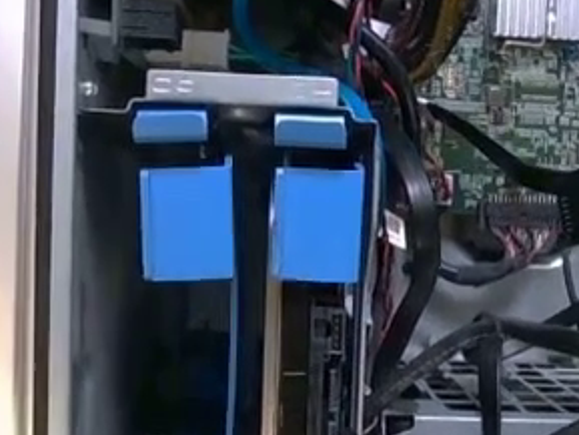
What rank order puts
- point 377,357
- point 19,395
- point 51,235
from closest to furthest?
point 51,235
point 377,357
point 19,395

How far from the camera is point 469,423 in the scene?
0.245 m

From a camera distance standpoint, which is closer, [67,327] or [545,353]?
[67,327]

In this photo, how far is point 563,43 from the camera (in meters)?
0.320

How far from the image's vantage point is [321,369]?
0.626 feet

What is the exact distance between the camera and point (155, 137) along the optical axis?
178 millimetres

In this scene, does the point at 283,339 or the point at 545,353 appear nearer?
the point at 283,339

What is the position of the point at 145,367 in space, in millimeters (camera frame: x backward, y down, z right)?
(-296, 57, -54)

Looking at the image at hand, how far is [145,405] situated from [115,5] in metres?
0.166

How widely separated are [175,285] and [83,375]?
0.390 ft

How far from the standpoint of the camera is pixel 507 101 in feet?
1.050

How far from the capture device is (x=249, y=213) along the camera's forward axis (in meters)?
0.195

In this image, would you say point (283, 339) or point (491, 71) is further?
point (491, 71)

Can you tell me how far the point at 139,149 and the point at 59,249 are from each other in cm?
2.9

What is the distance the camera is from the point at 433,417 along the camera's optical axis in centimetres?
24.5

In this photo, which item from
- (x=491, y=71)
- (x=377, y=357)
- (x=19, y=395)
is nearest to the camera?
(x=377, y=357)

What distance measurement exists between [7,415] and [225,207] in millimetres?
208

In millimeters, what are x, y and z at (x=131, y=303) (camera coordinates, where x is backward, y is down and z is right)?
(-258, 28, -52)

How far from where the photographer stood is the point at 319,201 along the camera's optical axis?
0.603 feet

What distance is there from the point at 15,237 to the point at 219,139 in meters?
0.180

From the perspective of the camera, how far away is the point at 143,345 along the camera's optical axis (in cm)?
28.6

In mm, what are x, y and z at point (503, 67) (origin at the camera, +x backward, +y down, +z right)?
(-319, -60, 86)
